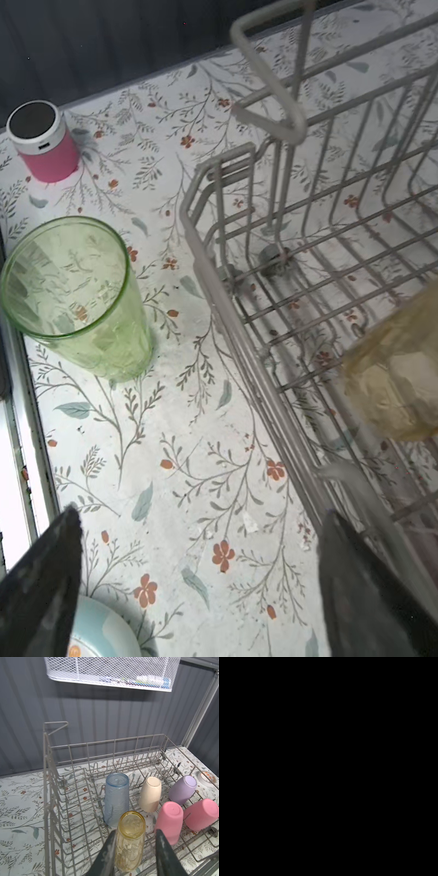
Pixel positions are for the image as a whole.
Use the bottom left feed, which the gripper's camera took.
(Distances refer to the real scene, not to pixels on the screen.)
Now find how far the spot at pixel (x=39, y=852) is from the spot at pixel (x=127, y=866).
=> 258 mm.
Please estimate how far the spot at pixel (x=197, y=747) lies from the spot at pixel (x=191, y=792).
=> 537 mm.
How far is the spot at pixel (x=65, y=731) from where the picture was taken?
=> 563 mm.
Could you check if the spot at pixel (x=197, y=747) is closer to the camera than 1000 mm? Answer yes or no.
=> Yes.
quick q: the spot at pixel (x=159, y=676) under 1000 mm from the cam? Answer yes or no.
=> Yes.
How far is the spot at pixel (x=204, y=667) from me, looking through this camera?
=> 515 mm.
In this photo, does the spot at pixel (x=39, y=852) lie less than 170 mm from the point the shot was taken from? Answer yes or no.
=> No.
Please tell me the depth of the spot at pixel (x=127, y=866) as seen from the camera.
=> 294 mm.
